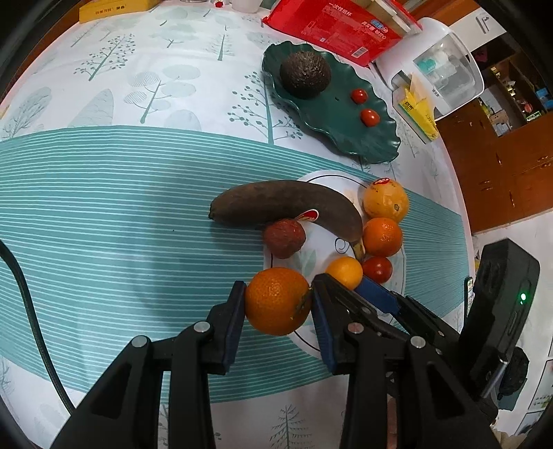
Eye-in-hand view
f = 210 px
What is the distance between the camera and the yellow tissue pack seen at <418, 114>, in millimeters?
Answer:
Roughly 350 millimeters
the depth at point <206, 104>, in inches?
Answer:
Roughly 6.9 inches
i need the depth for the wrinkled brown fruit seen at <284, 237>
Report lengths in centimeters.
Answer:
Roughly 14.8 centimeters
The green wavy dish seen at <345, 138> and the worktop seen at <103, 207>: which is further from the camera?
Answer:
The green wavy dish
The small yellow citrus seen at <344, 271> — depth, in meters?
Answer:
Roughly 0.170 meters
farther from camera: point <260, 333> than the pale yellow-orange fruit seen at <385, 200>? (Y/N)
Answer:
N
